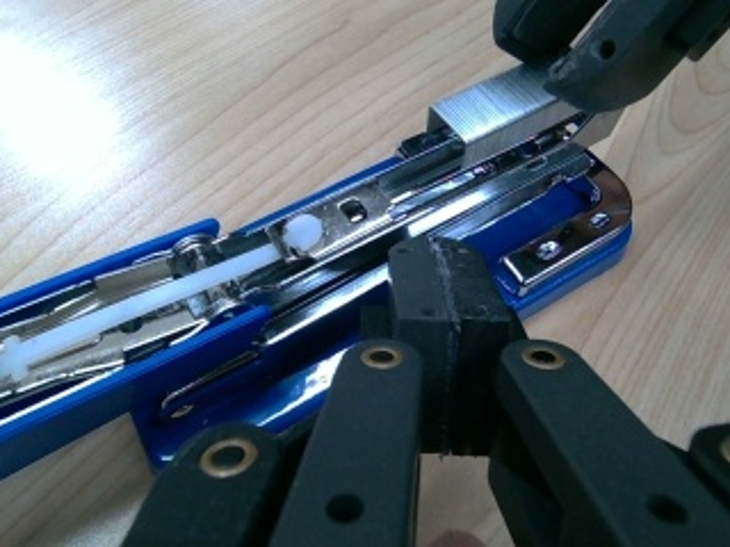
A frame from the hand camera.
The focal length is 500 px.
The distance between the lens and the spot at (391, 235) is 103 millimetres.
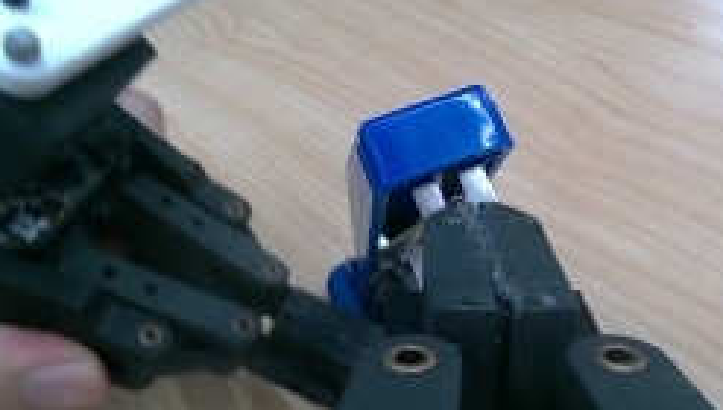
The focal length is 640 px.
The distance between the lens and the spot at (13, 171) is 137 millimetres.
